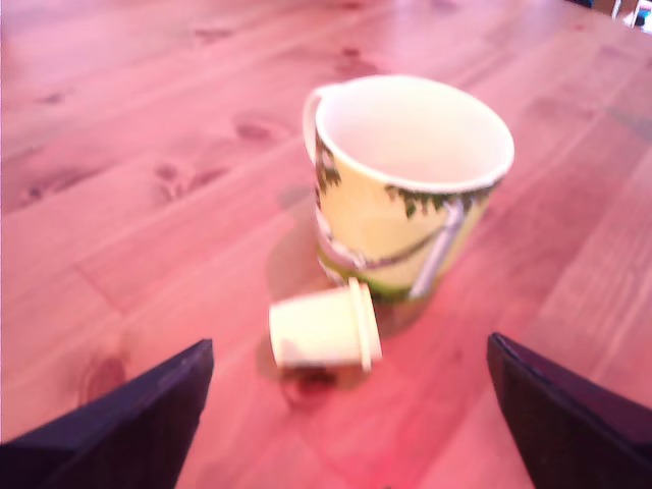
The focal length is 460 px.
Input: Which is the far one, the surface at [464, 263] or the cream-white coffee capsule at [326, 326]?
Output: the surface at [464, 263]
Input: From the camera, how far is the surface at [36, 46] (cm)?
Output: Depth: 35.8 cm.
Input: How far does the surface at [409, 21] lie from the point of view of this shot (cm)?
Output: 46.5 cm from the camera.
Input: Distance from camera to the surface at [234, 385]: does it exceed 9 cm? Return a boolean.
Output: true
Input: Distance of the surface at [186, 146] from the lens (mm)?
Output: Estimated at 295 mm.
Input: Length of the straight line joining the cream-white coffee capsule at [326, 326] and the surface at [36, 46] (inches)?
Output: The distance is about 13.5 in.
